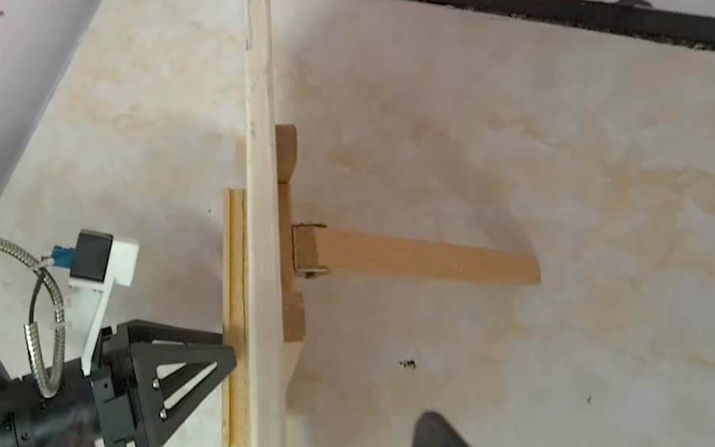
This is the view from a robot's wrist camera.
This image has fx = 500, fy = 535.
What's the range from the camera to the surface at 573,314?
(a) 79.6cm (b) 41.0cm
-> (b) 41.0cm
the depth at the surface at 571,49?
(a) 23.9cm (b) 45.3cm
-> (b) 45.3cm
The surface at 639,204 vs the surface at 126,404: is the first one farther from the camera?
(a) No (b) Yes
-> (b) Yes
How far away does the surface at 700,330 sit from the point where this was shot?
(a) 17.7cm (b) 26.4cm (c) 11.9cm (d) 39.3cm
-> (d) 39.3cm
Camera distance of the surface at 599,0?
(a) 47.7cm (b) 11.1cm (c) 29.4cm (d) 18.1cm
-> (a) 47.7cm
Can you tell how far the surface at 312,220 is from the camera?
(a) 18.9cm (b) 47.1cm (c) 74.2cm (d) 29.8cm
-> (b) 47.1cm
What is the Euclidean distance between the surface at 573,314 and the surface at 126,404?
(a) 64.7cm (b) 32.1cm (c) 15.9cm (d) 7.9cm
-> (b) 32.1cm
